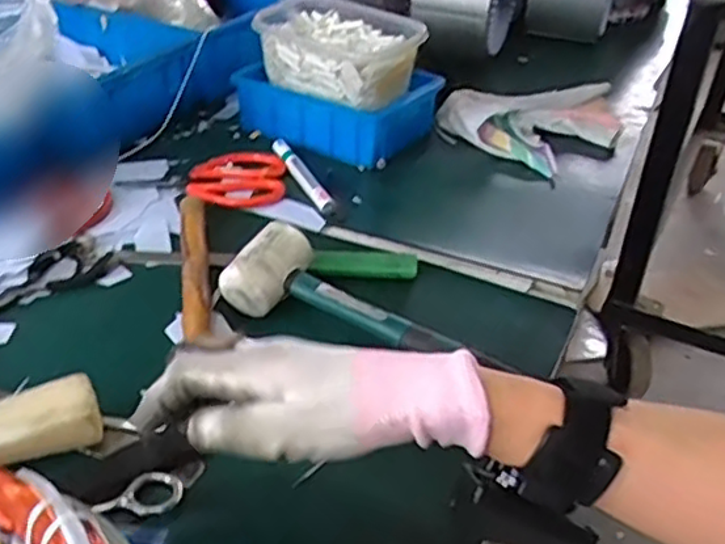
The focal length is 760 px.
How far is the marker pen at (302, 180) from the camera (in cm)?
74.9
